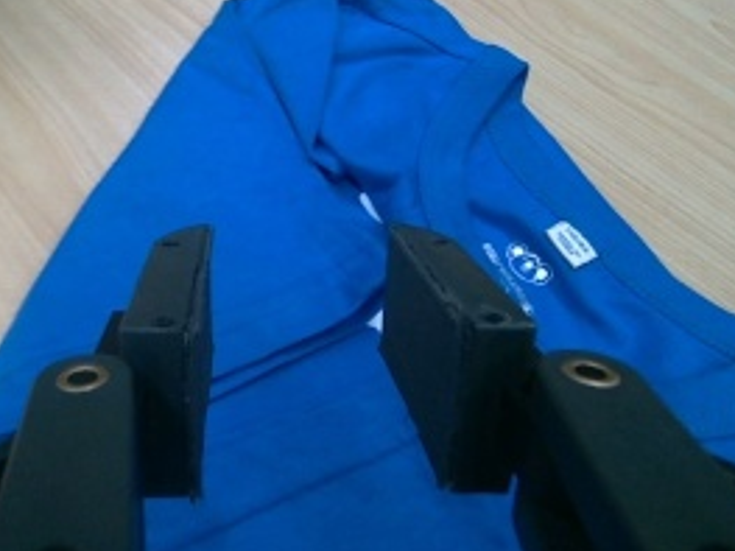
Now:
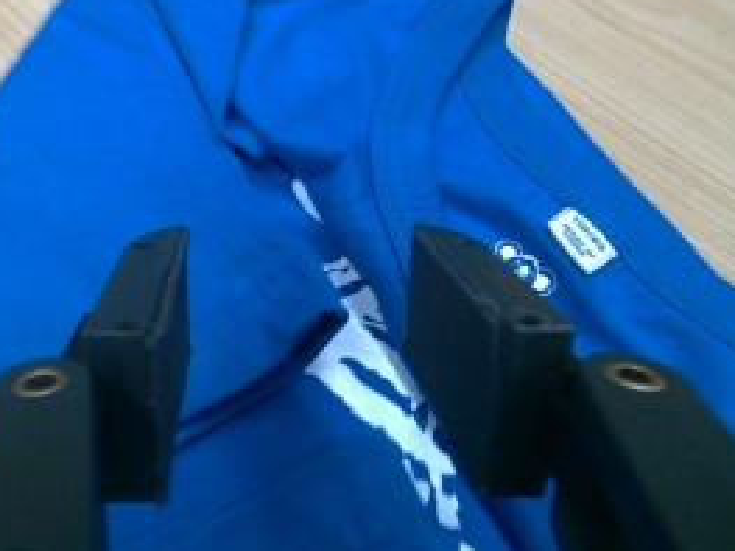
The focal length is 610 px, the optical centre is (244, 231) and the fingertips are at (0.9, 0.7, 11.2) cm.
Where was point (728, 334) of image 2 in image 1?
[675, 315]
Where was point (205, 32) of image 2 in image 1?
[298, 83]
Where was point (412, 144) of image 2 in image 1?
[449, 170]
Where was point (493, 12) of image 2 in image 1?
[513, 78]
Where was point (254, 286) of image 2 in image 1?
[334, 262]
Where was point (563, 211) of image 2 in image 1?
[558, 223]
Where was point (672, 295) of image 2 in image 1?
[636, 286]
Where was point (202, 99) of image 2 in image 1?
[296, 131]
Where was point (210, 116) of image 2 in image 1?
[302, 143]
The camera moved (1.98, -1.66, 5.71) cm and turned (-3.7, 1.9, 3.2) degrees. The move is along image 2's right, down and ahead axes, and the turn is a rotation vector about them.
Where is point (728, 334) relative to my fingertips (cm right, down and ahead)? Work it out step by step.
Same point in image 1: (675, 315)
Lens distortion: small
With the camera's turn undone = (675, 315) rotated by (3.7, -1.9, -3.2) degrees = (646, 251)
Parallax in y = 251 - 334 = -83 px
Pixels from centre = 251 - 231 = 20 px
Depth = (focal length × move down - pixels from centre × move ahead) / parallax = (610 × (-1.66) - 20 × 5.71) / (-83) = (-1012.6 - 114.2) / (-83) = -1126.8 / (-83) = 13.6 cm
Right of the camera = (x - centre x) × depth / focal length = (728 - 244) × 13.6 / 610 = 10.8 cm
Down from the camera = (y - centre y) × depth / focal length = (334 - 231) × 13.6 / 610 = 2.3 cm
From the fingertips = (right, down, depth) - fingertips = (10.8, 2.3, 13.6) - (0.9, 0.7, 11.2) = (9.9, 1.6, 2.4) cm
Is that point where the fingertips would close? no
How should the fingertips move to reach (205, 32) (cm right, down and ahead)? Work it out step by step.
Same point in image 1: (298, 83)
Lens distortion: small
With the camera's turn undone = (298, 83) rotated by (3.7, -1.9, -3.2) degrees = (269, 39)
Parallax in x = 269 - 205 = 64 px
Pixels from centre = 269 - 244 = 25 px
Depth = (focal length × move right - pixels from centre × move ahead) / parallax = (610 × 1.98 - 25 × 5.71) / 64 = (1207.8 - 142.75) / 64 = 1065.05 / 64 = 16.6 cm
Right of the camera = (x - centre x) × depth / focal length = (205 - 244) × 16.6 / 610 = -1.1 cm
Down from the camera = (y - centre y) × depth / focal length = (32 - 231) × 16.6 / 610 = -5.4 cm
From the fingertips = (right, down, depth) - fingertips = (-1.1, -5.4, 16.6) - (0.9, 0.7, 11.2) = (-2.0, -6.1, 5.4) cm
Is that point where the fingertips would close? no
